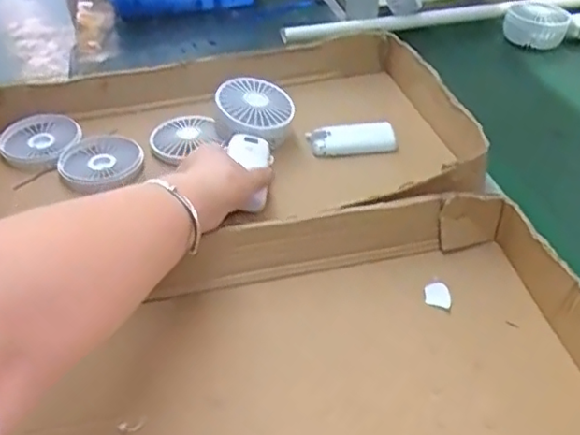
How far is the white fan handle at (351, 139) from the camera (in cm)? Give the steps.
Opposite edges: (309, 144), (395, 136)
Real size ≈ 9.8 cm
Size in pixels = √((395 − 309)² + (144 − 136)²) = 86 px
Focal length ≈ 580 px
Depth = focal length × real size ÷ size in pixels = 580 × 9.8 ÷ 86 = 66.1 cm
